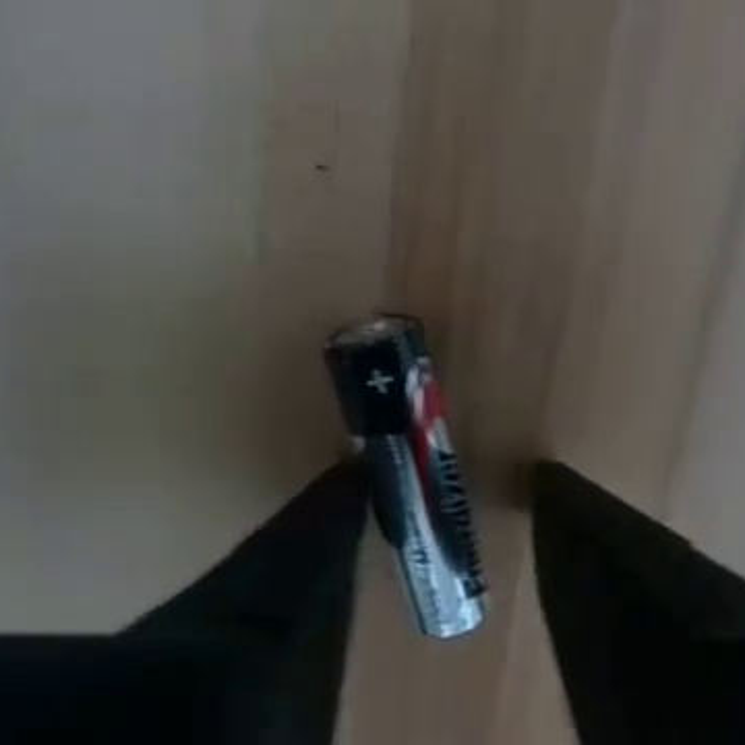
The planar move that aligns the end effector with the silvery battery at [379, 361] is 0 in left and 1 in up.
